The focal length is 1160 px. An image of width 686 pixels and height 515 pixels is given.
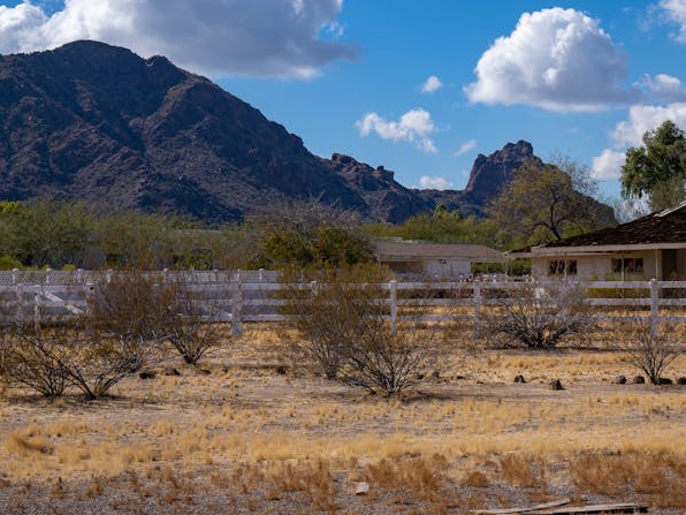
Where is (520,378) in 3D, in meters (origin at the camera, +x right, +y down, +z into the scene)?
(2.95, 2.01, 19.13)

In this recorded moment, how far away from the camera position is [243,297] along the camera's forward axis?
1262 inches

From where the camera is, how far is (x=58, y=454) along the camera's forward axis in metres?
12.5

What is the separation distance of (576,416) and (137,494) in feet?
21.5

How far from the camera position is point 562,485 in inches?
396

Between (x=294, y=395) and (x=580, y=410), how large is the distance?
4678mm

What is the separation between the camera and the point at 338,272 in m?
19.1

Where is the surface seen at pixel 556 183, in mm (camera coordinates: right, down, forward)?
(13378, -4608, 71818)

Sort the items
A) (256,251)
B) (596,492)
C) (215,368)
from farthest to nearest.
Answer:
1. (256,251)
2. (215,368)
3. (596,492)

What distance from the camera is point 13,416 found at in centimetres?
1587

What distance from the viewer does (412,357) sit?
19189mm

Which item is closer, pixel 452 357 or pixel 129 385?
pixel 129 385

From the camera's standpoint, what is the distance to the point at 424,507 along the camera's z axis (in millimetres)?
9296

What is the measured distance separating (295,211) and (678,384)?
108ft

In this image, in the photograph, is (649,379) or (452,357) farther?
(452,357)

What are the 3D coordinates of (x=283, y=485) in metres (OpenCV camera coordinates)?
(-0.50, 1.98, 10.27)

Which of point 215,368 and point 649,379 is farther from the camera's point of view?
point 215,368

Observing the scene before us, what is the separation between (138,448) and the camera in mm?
12691

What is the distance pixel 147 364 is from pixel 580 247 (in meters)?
22.6

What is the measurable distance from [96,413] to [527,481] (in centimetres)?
776

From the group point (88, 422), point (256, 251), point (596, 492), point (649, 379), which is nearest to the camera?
point (596, 492)

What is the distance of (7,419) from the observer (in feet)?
50.9

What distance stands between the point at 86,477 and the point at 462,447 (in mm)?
3743
